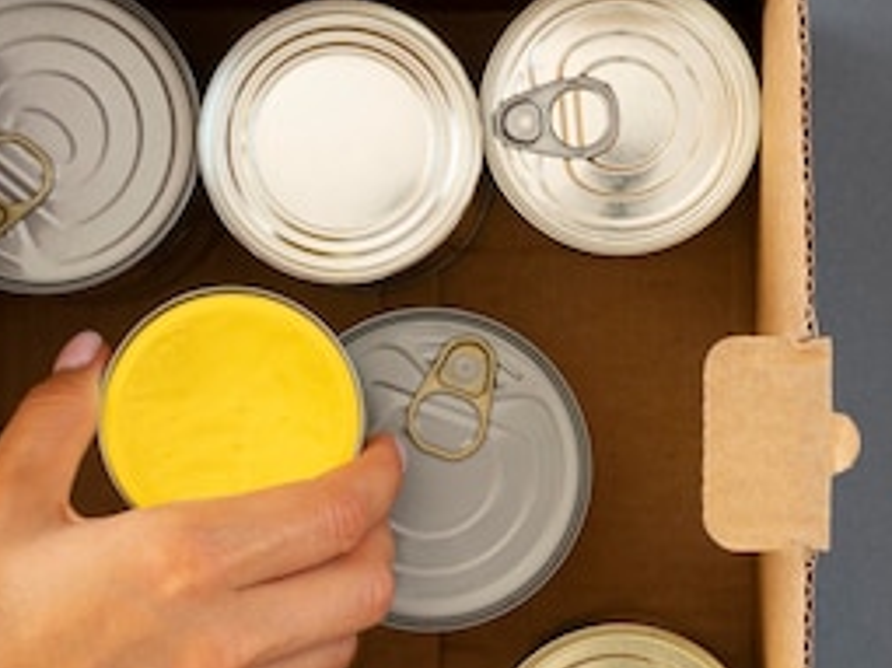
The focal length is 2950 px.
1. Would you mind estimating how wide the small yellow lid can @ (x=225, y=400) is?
around 2.6 inches
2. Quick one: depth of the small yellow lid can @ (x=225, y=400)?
around 29.8 inches
